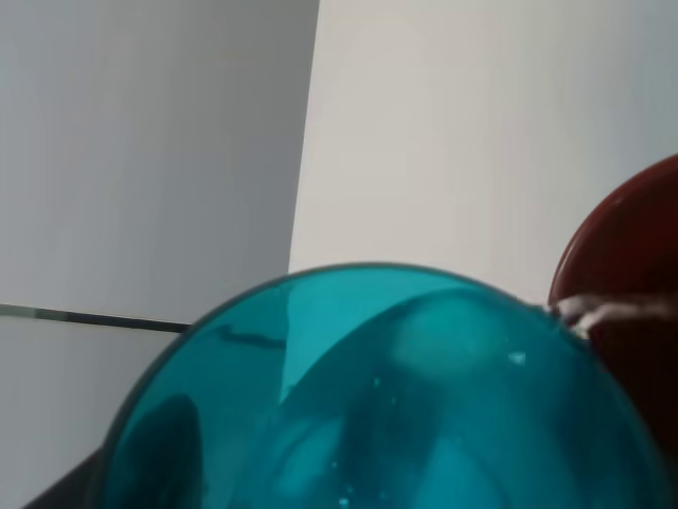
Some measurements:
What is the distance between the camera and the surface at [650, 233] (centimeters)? 16.4 cm.
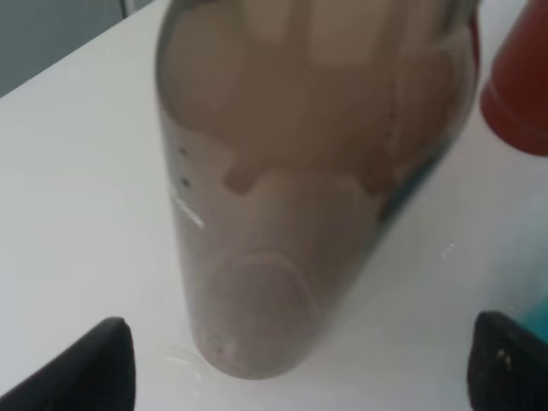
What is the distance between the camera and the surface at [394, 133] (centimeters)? 29.7 cm.
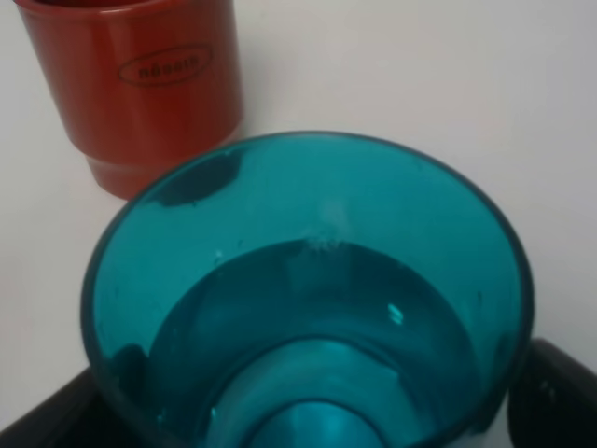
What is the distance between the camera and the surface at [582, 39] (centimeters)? 33.8 cm.
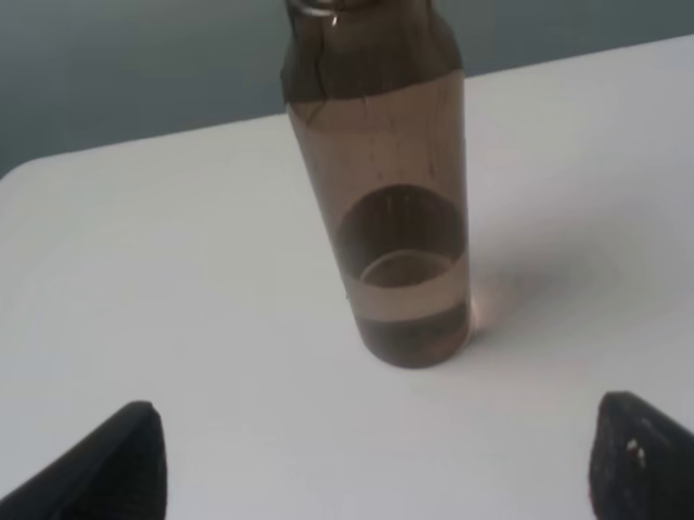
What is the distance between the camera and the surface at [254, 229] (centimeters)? 42.7 cm.
